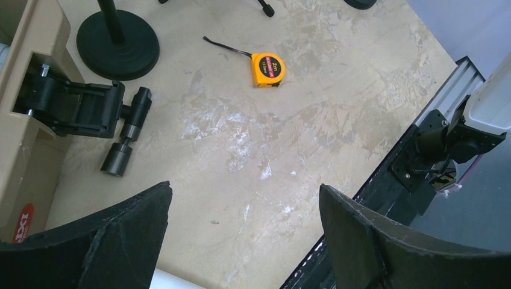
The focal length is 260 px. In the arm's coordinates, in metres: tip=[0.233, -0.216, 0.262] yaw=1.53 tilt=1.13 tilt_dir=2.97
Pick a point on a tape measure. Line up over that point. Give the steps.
Tape measure: pixel (269, 68)
Spot straight below the gripper: (205, 205)
Error right in the picture: about 0.090 m
Error up in the picture: about 0.226 m
Picture right, in the arm's axes = (cos(yaw), sin(yaw)) = (cos(1.53), sin(1.53)) = (0.041, 0.999)
Picture up, in the arm's axes = (-sin(yaw), cos(yaw)) = (-0.999, 0.041)
Move = error right * picture right + error up * picture up = 0.090 * (0.041, 0.999) + 0.226 * (-0.999, 0.041) = (-0.222, 0.099) m
Target = tip + move = (0.233, -0.216) + (-0.222, 0.099) = (0.011, -0.117) m
Distance to move = sqrt((-0.222)^2 + 0.099^2) = 0.243 m
Lined up to begin with (within 0.02 m)? 0.243 >= 0.02, so no
